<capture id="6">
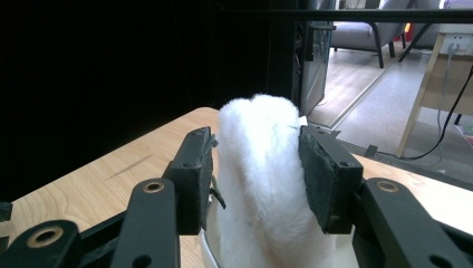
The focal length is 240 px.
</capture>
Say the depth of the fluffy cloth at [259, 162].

11.5 centimetres

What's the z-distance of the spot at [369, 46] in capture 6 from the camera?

264.0 centimetres

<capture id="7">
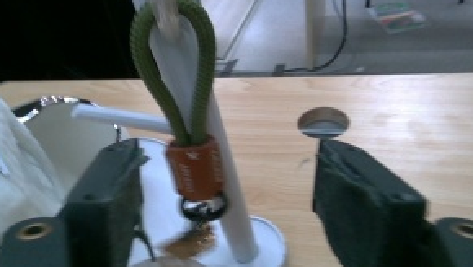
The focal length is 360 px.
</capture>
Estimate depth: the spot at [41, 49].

136.4 centimetres

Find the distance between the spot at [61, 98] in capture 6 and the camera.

86.6 centimetres

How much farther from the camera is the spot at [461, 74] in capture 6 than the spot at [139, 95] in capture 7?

58.3 centimetres

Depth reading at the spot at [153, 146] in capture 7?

36.4 centimetres

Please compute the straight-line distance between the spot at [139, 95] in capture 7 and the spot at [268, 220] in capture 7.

27.9 centimetres

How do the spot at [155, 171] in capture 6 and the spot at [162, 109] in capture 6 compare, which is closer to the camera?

The spot at [155, 171] in capture 6

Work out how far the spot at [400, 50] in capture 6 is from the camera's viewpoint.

310.6 centimetres

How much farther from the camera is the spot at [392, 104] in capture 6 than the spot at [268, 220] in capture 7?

166.9 centimetres

